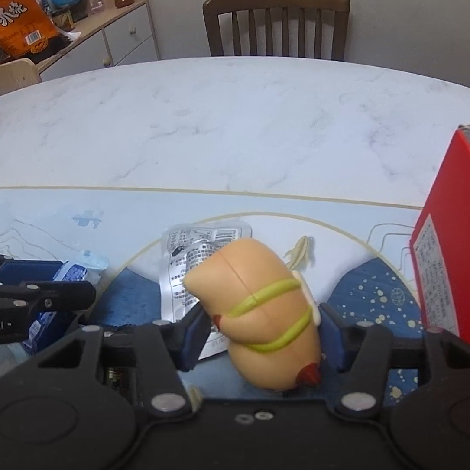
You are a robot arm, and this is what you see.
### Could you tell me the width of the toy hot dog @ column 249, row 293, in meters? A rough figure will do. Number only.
0.03

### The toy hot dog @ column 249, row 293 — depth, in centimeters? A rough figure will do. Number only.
12

